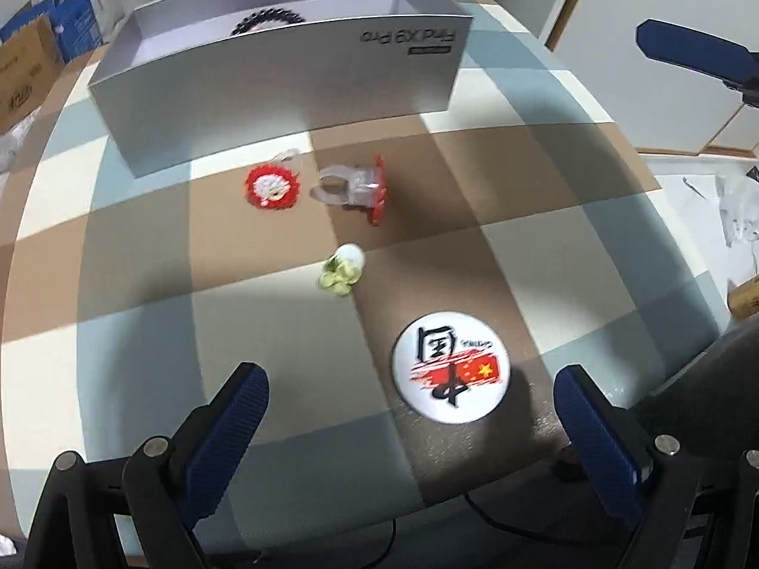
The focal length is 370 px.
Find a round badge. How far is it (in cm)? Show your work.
Position in the image: (451, 363)
Opposite edges: (397, 341), (504, 394)
Apparent size = √((504 - 397)² + (394 - 341)²) = 119 px
Physical size ≈ 4.3 cm
Distance from the camera = focal length · physical size / apparent size = 370 · 4.3 / 119 = 13.4 cm
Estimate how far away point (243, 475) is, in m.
0.10
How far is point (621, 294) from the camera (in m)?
0.16
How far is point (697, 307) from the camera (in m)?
0.16
